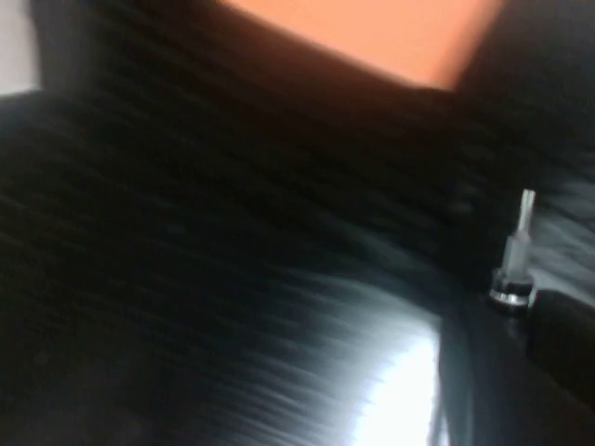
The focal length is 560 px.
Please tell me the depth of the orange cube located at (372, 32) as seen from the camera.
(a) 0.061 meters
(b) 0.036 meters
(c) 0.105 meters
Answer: c
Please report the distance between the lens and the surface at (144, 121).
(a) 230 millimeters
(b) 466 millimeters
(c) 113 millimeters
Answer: c
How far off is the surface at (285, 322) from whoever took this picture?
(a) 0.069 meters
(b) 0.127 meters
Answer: b
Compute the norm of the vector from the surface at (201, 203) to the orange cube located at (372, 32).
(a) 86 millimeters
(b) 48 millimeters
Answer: b
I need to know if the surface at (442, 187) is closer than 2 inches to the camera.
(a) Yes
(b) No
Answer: b
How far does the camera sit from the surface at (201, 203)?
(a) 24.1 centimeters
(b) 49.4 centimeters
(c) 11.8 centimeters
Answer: c
